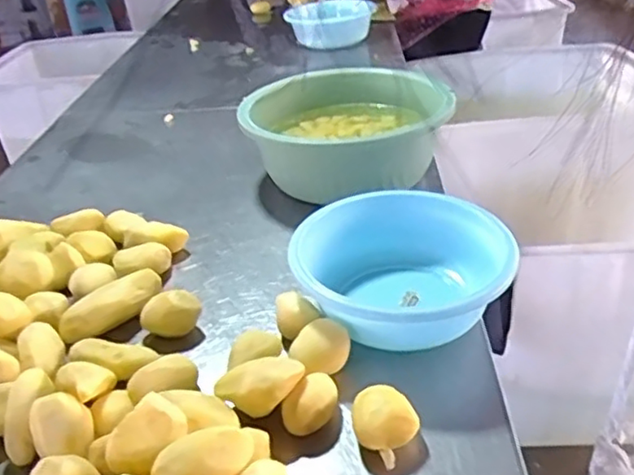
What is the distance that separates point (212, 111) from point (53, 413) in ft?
3.502

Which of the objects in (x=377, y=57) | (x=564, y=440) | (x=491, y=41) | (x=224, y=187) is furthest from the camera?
(x=491, y=41)

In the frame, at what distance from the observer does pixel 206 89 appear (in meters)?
1.778

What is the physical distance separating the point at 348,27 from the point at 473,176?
0.610 meters

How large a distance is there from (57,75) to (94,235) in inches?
73.90

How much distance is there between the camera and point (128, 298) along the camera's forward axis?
2.847 ft

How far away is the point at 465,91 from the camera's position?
2686mm

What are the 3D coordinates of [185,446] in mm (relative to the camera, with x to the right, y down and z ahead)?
(-120, 191, 591)

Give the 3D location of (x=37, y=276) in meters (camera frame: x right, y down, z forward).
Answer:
(-0.395, 0.056, 0.912)

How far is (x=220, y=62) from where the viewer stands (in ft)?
6.575

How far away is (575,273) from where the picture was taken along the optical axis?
4.411 ft

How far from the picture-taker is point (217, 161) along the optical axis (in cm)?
133.2

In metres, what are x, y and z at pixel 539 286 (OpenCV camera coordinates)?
(0.466, 0.103, 1.352)

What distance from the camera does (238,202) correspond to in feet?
3.949

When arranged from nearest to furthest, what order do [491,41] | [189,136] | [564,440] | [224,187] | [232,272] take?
1. [232,272]
2. [224,187]
3. [189,136]
4. [564,440]
5. [491,41]

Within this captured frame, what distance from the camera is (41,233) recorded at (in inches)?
40.71

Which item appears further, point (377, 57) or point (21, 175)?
point (377, 57)

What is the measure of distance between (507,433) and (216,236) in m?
0.578

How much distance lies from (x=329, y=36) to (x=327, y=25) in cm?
3.6

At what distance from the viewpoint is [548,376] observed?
1.474 m

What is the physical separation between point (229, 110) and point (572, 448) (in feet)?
3.956

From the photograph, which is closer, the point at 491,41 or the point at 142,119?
the point at 142,119

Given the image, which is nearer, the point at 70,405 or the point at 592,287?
the point at 70,405
